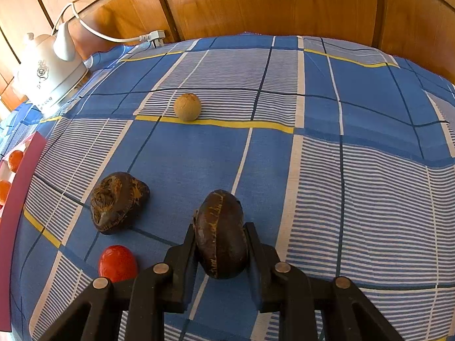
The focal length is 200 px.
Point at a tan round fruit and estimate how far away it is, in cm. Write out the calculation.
Position in the image: (187, 105)
Edge pixels: (173, 107), (201, 107)
Span in pixels = 201 − 173 = 28 px
True span ≈ 2.5 cm
Depth = focal length × true span / span in pixels = 200 × 2.5 / 28 = 17.9 cm
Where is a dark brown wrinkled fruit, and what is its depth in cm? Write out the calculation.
Position in the image: (218, 221)
Edge pixels: (195, 237), (244, 231)
Span in pixels = √((244 − 195)² + (237 − 231)²) = 49 px
True span ≈ 2.4 cm
Depth = focal length × true span / span in pixels = 200 × 2.4 / 49 = 9.8 cm
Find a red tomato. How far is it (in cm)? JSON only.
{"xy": [118, 264], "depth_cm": 10.1}
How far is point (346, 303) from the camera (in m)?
0.052
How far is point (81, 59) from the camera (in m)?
0.304
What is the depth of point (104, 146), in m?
0.190
